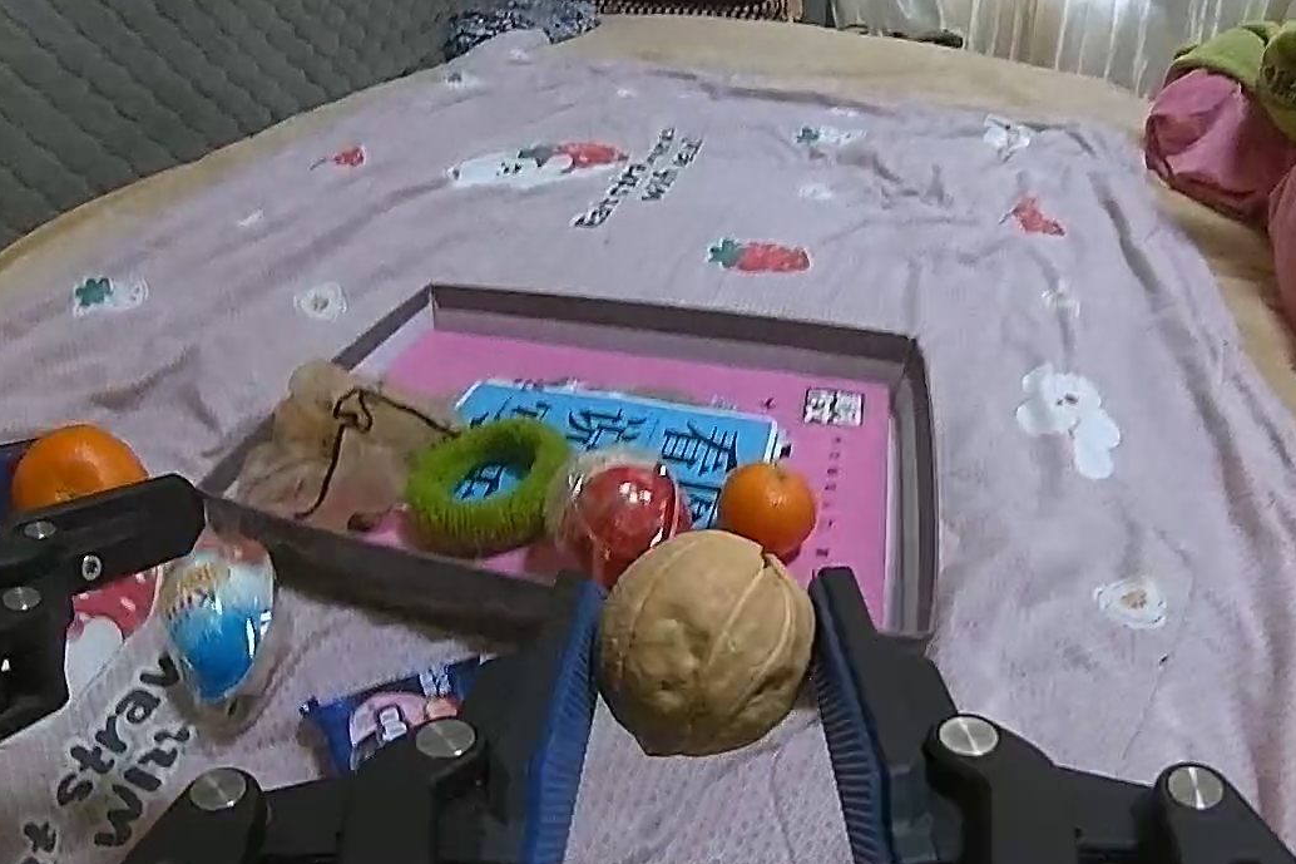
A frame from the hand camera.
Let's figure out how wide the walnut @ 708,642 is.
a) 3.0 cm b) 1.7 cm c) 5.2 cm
a
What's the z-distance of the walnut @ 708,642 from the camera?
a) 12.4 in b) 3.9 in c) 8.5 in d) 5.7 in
b
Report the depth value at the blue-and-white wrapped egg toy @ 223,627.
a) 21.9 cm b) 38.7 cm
a
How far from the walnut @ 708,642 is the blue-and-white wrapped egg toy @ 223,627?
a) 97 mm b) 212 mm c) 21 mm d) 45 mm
b
